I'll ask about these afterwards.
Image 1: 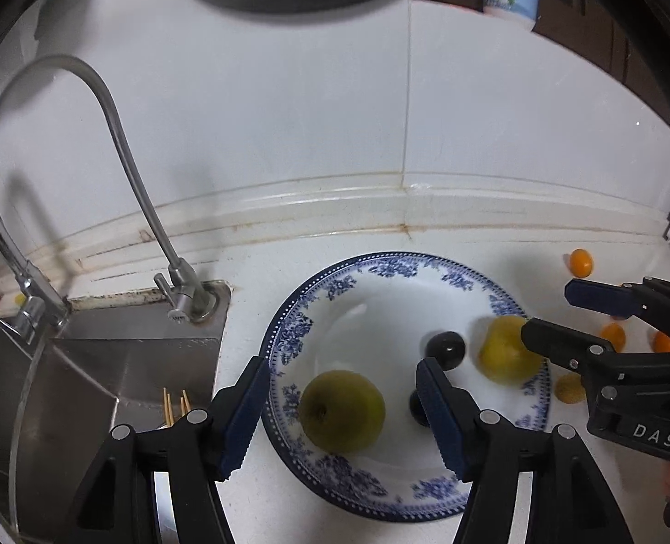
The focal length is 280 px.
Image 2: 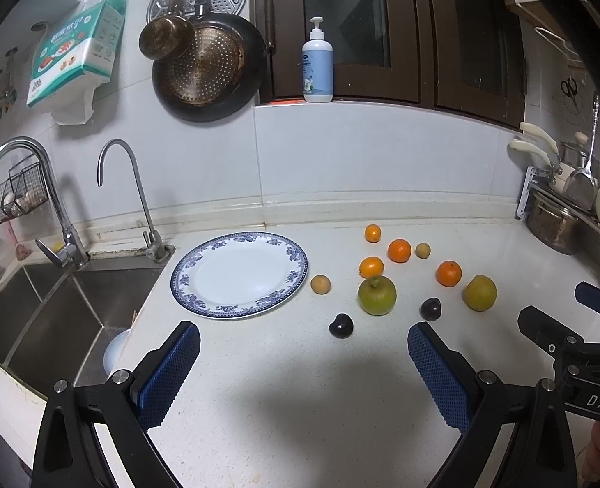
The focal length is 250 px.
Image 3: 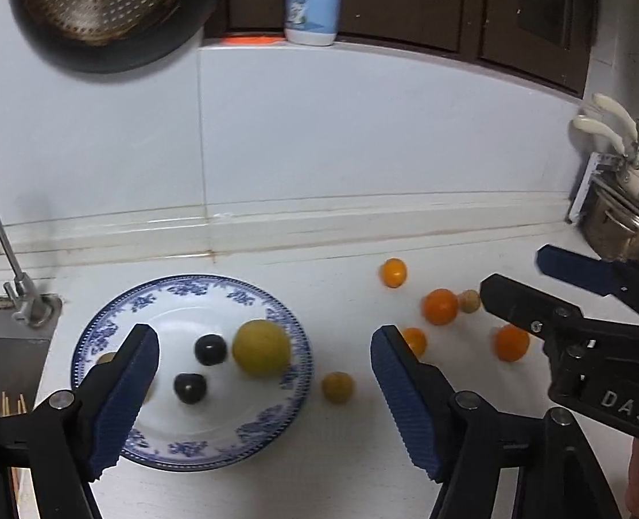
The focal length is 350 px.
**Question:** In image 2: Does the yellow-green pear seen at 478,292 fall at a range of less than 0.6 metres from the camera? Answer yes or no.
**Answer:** Yes

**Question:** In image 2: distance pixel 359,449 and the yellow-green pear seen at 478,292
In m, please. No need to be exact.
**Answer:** 0.25 metres

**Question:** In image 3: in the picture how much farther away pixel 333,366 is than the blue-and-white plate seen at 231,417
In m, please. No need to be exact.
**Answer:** 0.06 metres

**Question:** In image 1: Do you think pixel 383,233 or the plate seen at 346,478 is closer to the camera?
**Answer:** The plate seen at 346,478

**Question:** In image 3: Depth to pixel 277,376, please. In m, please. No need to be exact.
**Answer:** 0.29 metres

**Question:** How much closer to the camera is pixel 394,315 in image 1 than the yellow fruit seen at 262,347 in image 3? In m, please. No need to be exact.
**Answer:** 0.05 metres

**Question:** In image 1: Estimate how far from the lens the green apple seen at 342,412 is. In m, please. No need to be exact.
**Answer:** 0.13 metres

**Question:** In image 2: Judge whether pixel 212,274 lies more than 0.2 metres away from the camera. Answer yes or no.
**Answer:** Yes

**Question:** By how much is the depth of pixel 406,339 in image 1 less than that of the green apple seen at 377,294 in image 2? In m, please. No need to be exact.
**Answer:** 0.08 metres

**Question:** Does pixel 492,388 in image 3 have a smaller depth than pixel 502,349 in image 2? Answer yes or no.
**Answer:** No

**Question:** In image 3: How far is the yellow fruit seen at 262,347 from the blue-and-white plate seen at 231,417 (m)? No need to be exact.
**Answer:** 0.06 metres

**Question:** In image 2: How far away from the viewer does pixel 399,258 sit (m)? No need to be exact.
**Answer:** 0.39 metres

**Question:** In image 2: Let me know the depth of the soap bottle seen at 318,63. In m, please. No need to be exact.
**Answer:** 0.39 metres

